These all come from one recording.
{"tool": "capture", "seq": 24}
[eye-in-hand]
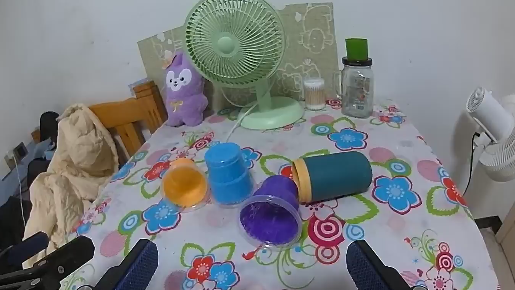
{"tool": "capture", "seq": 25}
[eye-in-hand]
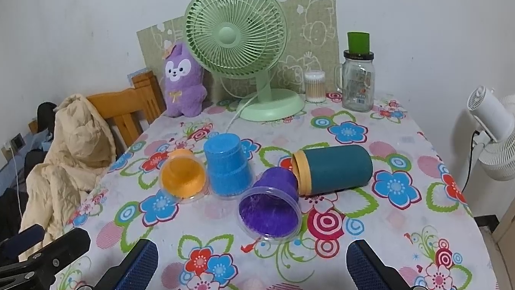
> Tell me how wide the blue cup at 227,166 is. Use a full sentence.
The breadth of the blue cup at 227,166 is about 0.059 m.
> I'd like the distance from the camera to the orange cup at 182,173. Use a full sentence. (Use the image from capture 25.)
The estimated depth of the orange cup at 182,173 from the camera is 0.380 m.
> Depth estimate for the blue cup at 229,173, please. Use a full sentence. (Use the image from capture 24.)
The distance between the lens and the blue cup at 229,173 is 0.326 m.
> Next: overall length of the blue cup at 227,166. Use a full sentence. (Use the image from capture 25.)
At full length, the blue cup at 227,166 measures close to 0.092 m.
